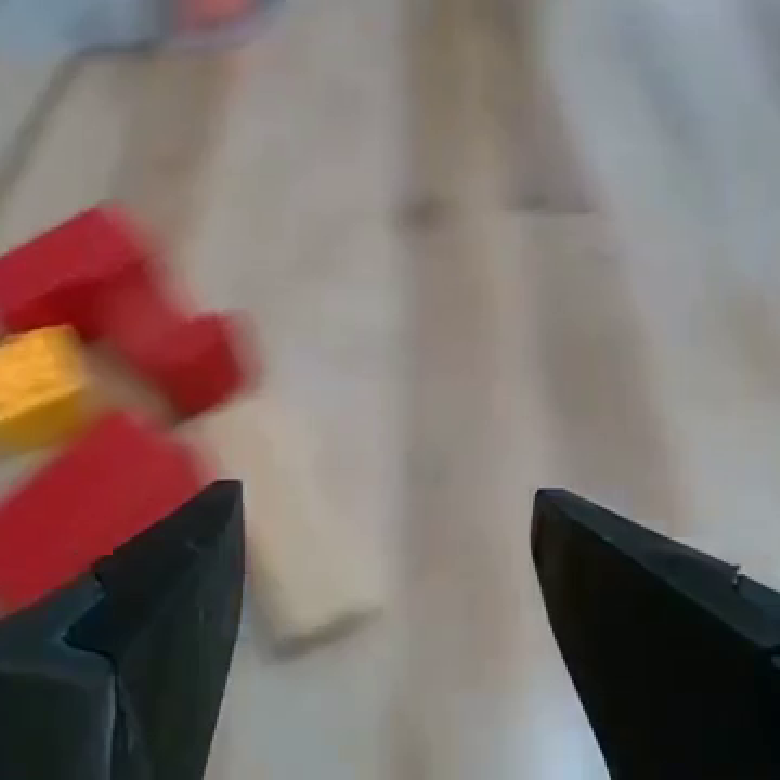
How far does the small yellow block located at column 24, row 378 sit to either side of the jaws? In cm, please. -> 11.0 cm to the left
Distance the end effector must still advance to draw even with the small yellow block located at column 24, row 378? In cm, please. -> 12.0 cm
